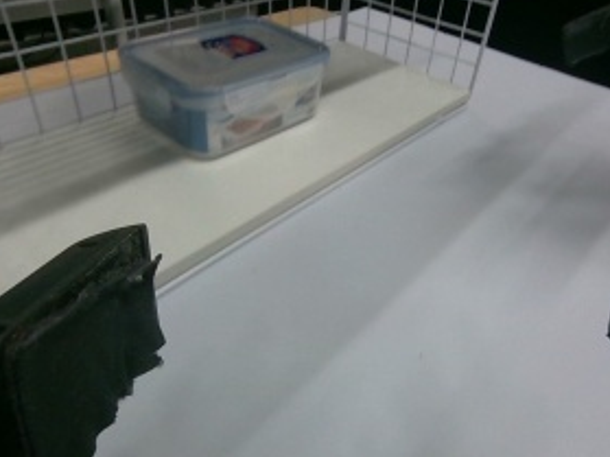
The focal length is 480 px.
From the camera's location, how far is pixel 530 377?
0.214m

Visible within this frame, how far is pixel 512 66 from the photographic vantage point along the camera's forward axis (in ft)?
1.707

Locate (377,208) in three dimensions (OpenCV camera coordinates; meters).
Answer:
(0.047, -0.013, 0.306)

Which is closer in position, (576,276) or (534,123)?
(576,276)

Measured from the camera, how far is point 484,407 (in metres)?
0.201

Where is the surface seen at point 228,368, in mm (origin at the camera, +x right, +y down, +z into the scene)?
(-33, 62, 212)

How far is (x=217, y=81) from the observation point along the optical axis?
283mm

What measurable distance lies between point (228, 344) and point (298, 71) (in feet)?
0.607

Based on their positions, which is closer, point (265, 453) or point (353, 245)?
point (265, 453)

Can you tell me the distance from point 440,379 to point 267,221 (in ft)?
0.432

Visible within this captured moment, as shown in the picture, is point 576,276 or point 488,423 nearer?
point 488,423

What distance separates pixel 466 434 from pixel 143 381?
138 mm

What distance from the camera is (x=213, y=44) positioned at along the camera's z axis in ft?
1.058

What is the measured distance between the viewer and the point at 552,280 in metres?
0.264

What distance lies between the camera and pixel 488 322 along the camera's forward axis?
238 millimetres

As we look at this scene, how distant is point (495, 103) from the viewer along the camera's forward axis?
1.453ft

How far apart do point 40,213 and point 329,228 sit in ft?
0.517

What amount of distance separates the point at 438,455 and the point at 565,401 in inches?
2.70

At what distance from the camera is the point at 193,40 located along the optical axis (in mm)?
326

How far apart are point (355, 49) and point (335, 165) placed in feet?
0.700

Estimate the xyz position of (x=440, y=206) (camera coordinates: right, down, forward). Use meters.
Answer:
(0.091, -0.015, 0.312)

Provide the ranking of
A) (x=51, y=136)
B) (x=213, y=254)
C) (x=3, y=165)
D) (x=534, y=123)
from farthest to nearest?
(x=534, y=123) → (x=51, y=136) → (x=3, y=165) → (x=213, y=254)

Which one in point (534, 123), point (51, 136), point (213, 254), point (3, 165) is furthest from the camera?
point (534, 123)
